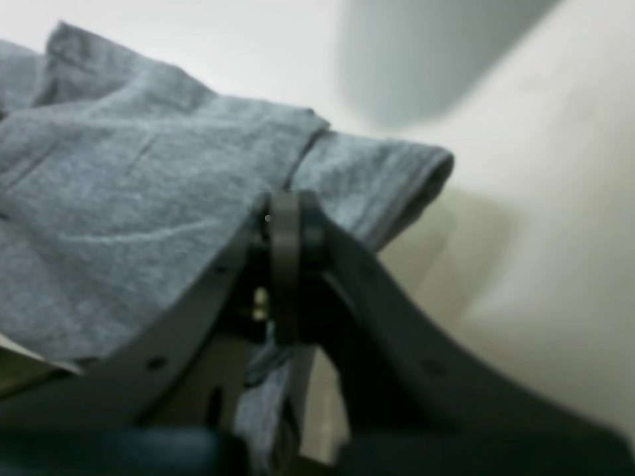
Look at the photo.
Prompt: delta depth pixel (x=579, y=268) vs pixel (x=198, y=322)? (in centimeters) A rough figure will do. Return JSON.
Response: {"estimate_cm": 11}

Prompt: Is pixel (x=541, y=215) or is pixel (x=217, y=281) the farther one from the camera? Return JSON.
Response: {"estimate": "pixel (x=541, y=215)"}

Prompt: What distance is pixel (x=241, y=71) from the camera at? (in centimeters) A rough figure will do. Return JSON.
Response: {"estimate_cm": 21}

Prompt: How far away from the viewer does pixel (x=422, y=104) sit? (in centimeters) A rough figure will do. Return JSON.
Response: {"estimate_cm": 19}

